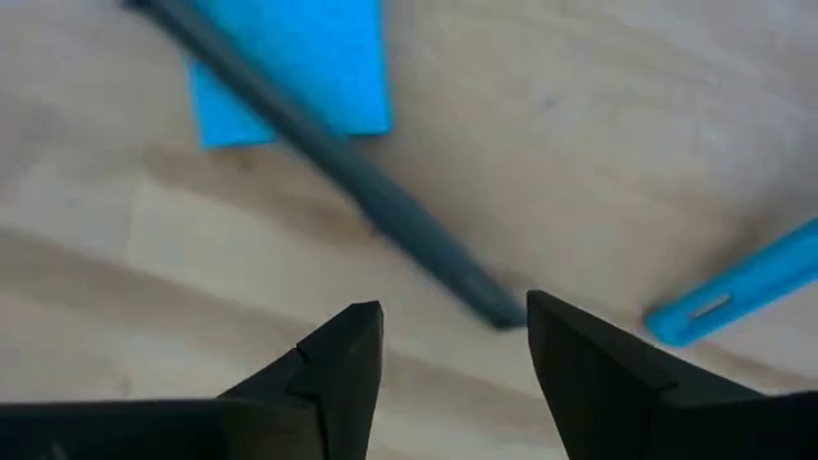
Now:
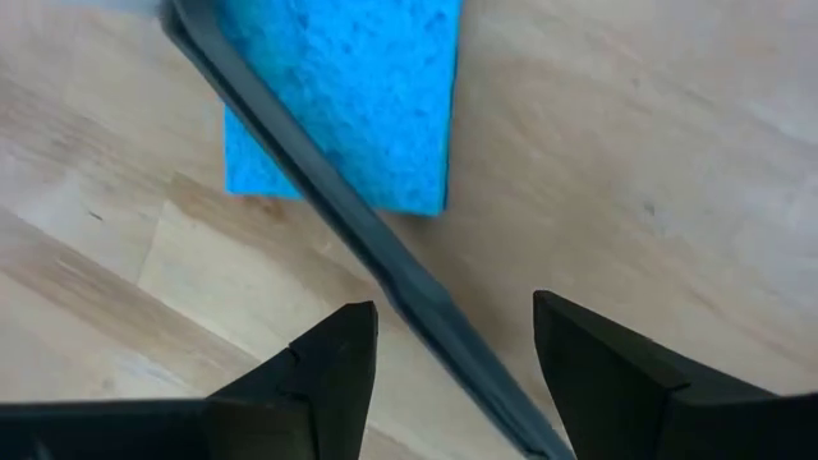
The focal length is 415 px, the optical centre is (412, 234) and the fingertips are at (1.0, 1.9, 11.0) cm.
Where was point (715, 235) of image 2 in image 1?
[601, 116]
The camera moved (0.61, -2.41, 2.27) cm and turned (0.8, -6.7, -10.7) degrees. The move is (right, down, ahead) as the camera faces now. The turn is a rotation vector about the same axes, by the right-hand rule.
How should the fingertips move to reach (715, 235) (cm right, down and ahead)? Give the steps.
Same point in image 1: (601, 116)
Lens distortion: small
Corrected for the turn = (601, 116) rotated by (-0.8, 6.7, 10.7) degrees = (682, 159)
Parallax in y = 159 - 235 = -76 px
Pixels from centre = 159 - 234 = -75 px
Depth = (focal length * move down - pixels from centre * move ahead) / parallax = (415 * (-2.41) - (-75) * 2.27) / (-76) = (-1000.15 - (-170.25)) / (-76) = -829.9 / (-76) = 10.9 cm
Right of the camera = (x - centre x) * depth / focal length = (715 - 412) * 10.9 / 415 = 8.0 cm
Down from the camera = (y - centre y) * depth / focal length = (235 - 234) * 10.9 / 415 = 0.0 cm
Offset = (right, down, depth) - fingertips = (8.0, 0.0, 10.9) - (1.0, 1.9, 11.0) = (7.0, -1.9, -0.1) cm
Between the fingers? no
